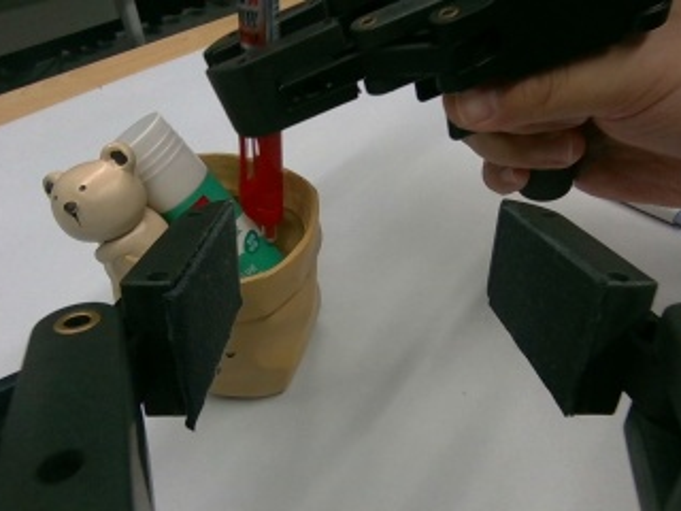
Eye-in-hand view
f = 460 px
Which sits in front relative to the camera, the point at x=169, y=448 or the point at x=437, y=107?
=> The point at x=169, y=448
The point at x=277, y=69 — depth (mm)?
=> 130 millimetres
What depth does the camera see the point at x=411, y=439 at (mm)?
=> 184 millimetres
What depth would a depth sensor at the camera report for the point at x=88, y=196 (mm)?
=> 132 millimetres
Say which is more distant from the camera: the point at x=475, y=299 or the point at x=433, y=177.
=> The point at x=433, y=177
